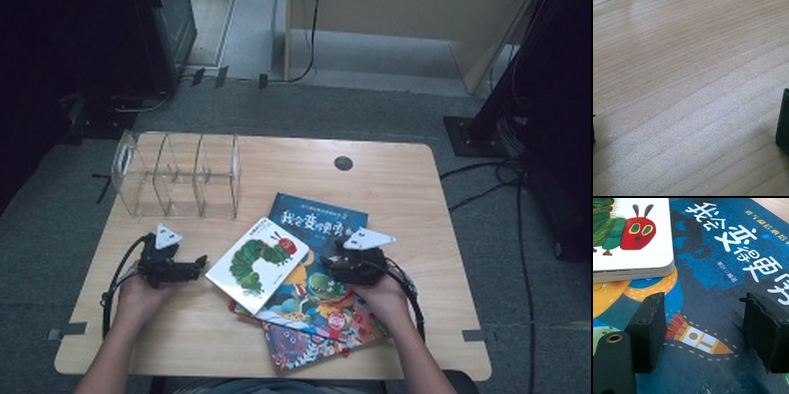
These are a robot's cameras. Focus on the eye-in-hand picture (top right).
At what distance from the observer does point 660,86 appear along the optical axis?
112 mm

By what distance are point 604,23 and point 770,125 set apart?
0.325ft

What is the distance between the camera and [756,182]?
0.097 metres

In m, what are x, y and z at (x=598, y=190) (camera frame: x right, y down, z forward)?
(-0.036, 0.036, 0.088)

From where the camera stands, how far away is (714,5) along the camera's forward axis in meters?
0.140

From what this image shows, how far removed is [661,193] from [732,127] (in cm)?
4.1

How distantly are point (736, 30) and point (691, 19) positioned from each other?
0.99 inches

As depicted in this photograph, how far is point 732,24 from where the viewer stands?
0.441ft

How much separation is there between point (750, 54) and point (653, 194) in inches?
3.23

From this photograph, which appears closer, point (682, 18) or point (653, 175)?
point (653, 175)

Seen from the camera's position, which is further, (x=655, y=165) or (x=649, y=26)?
(x=649, y=26)

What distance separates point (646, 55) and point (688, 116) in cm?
3.8

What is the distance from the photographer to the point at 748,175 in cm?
9.8

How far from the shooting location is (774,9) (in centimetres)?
14.2

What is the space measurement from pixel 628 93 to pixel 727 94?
4.6cm

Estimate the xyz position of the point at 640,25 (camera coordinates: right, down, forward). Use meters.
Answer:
(-0.027, -0.039, 0.128)

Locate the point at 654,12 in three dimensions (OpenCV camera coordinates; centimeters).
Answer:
(-2.1, -4.8, 13.3)

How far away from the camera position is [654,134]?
0.101 m

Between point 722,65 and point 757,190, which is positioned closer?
point 757,190

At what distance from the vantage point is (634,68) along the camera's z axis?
0.115 metres

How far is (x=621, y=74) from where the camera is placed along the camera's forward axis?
113mm
